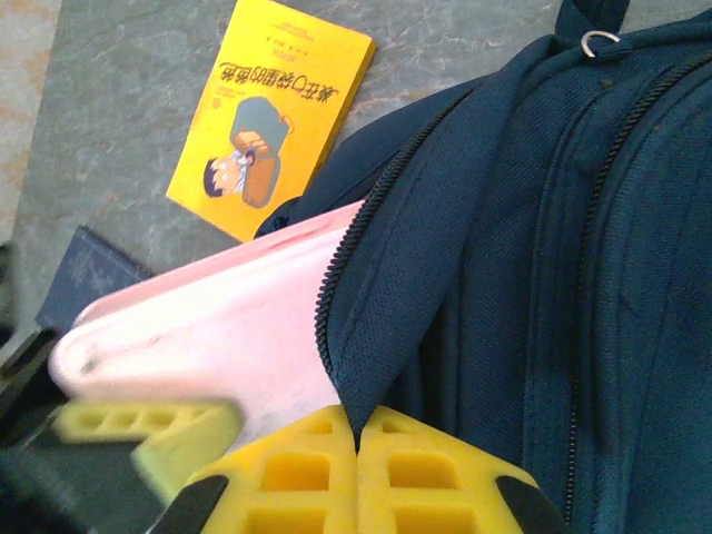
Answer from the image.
Input: Could you figure out which of the spot at (490, 484) and the spot at (348, 101) is farther away?
Output: I think the spot at (348, 101).
Input: Tell me the distance from the camera to the spot at (394, 73). [cm]
Output: Around 36.7 centimetres.
Input: How much farther than the spot at (605, 477) is the spot at (473, 58) from the camera (cm)?
Output: The spot at (473, 58) sits 20.8 centimetres further back.
Input: How far off is the spot at (416, 280) from whoever took this picture (cm)?
Output: Somewhere near 9.9 centimetres.
